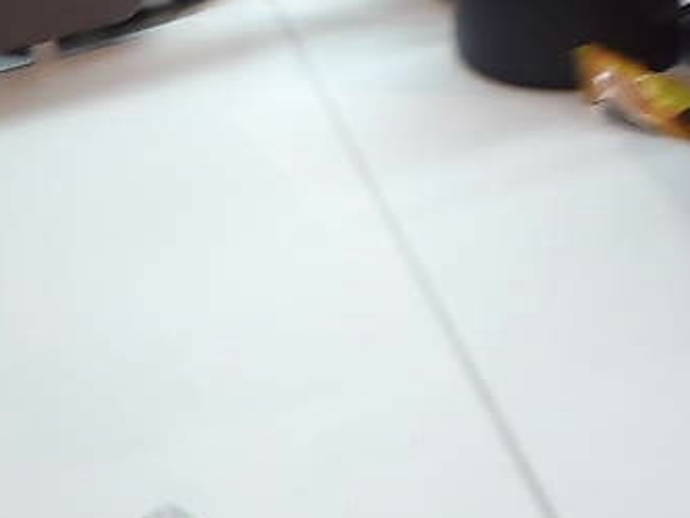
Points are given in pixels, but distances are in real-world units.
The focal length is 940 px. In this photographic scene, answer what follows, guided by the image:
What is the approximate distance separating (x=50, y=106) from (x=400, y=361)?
0.40 m

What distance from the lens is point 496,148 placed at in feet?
1.78

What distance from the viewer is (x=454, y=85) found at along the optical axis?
61.3 centimetres

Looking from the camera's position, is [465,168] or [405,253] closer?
[405,253]

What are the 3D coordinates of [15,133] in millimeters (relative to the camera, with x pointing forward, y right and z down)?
(664, -240, -90)

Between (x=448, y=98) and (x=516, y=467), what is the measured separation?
296mm

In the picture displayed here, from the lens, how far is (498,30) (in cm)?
59.0

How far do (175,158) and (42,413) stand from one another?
219 mm

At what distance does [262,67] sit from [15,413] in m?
0.35

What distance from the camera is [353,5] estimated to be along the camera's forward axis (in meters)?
0.75

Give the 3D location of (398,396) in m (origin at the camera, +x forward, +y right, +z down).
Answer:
(0.397, 0.021, 0.056)

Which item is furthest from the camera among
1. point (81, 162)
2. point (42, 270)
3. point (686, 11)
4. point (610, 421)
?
point (81, 162)

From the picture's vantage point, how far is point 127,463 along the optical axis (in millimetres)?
390

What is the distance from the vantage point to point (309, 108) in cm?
61.8

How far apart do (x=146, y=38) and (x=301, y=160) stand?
0.917 feet

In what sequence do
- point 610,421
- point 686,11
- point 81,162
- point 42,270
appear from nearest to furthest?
point 610,421 < point 42,270 < point 686,11 < point 81,162

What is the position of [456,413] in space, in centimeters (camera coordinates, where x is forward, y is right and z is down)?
(38.5, 4.3, 6.0)

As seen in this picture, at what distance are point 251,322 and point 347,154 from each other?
153mm

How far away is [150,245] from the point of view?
518 millimetres

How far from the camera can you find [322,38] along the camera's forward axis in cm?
71.0

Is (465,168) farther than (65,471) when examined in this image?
Yes

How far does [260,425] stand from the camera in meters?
0.40

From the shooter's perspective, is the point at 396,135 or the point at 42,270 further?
the point at 396,135
